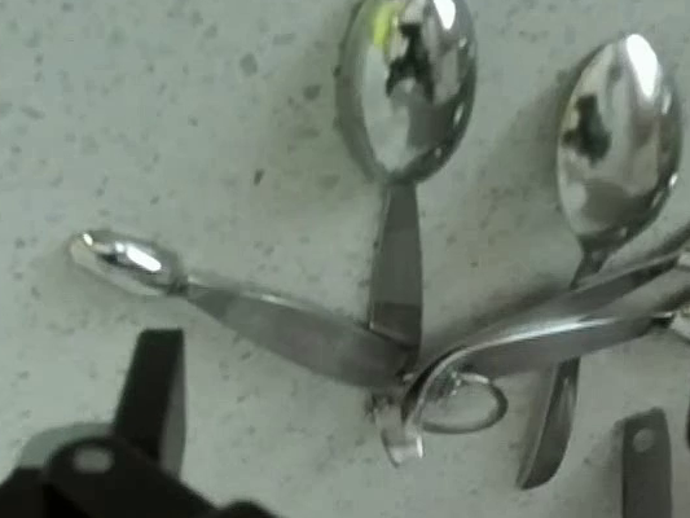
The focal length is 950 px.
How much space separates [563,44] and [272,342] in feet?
0.32

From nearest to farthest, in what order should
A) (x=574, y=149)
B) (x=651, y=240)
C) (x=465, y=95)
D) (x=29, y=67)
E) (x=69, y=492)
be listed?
(x=69, y=492), (x=29, y=67), (x=465, y=95), (x=574, y=149), (x=651, y=240)

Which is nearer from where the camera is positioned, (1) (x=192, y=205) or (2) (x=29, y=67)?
(2) (x=29, y=67)

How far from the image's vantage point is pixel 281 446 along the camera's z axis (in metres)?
0.27

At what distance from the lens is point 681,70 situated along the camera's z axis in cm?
22.9

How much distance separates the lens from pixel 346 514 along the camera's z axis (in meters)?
0.30

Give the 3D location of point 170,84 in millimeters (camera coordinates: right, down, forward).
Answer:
(-35, -34, 184)

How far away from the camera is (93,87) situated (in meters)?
0.18

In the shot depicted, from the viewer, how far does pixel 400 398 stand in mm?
257

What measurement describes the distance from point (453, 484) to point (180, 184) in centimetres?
15.4

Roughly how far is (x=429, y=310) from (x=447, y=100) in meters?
0.07

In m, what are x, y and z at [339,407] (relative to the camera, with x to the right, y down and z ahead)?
(-0.002, 0.041, 0.264)

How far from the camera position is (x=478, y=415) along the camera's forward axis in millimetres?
286

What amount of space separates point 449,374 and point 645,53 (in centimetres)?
9.4

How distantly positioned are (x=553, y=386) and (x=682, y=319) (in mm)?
41

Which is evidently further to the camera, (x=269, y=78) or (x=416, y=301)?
(x=416, y=301)

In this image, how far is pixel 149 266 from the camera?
0.21 meters

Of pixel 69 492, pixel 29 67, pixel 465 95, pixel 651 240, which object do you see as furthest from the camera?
pixel 651 240

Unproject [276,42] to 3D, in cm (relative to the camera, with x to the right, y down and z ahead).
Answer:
(-1.4, -4.3, 18.7)

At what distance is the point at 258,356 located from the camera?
0.24 meters

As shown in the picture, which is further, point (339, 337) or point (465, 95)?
point (339, 337)

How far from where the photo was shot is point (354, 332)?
0.24m

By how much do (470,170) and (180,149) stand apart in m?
0.07
